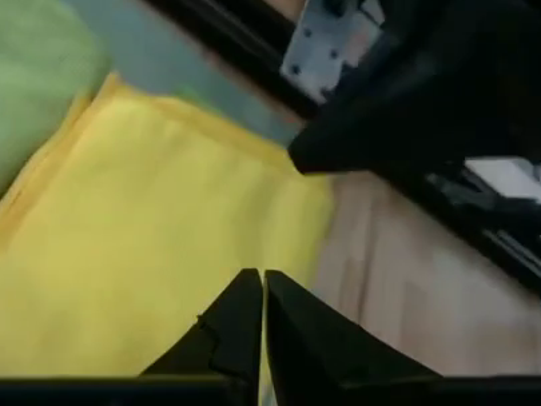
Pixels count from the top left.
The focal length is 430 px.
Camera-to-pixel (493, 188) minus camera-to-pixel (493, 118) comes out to 10.1 inches.
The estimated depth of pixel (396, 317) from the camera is 12.4 inches.
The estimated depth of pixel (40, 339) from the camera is 4.6 inches.
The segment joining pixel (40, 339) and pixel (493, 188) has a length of 15.2 inches.
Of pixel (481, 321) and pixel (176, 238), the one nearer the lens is pixel (176, 238).
